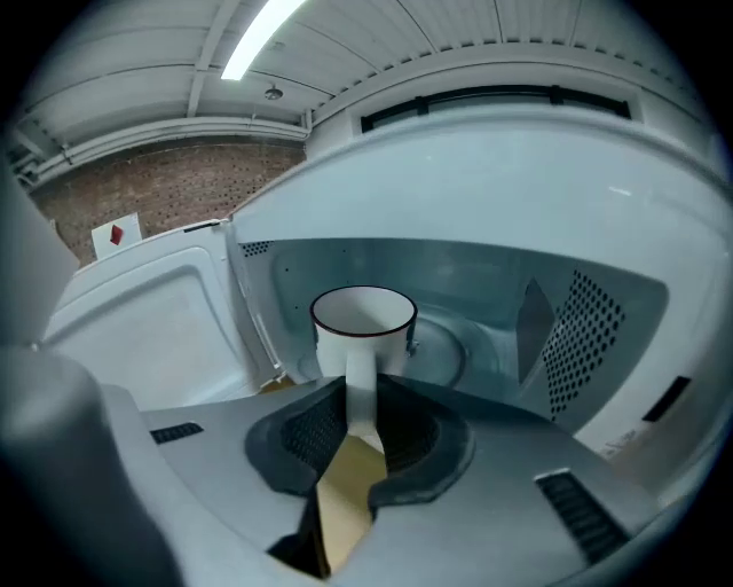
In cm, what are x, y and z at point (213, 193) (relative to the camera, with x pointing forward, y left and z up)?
(179.4, 211.5, 139.5)

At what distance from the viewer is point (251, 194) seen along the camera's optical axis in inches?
87.69

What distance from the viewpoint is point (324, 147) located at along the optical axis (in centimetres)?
239.2

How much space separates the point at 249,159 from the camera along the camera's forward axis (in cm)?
201.2

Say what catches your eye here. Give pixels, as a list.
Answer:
- glass turntable (447, 354)
- white cup (363, 327)
- open white microwave (550, 322)

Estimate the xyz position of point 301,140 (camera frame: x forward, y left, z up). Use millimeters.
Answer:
(2489, 1131, 2783)

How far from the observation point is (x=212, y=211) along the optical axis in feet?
6.101

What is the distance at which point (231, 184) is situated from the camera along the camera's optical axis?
6.403ft

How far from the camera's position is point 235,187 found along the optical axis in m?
2.005

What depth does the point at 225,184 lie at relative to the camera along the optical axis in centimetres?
187.3

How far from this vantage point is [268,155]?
2207mm
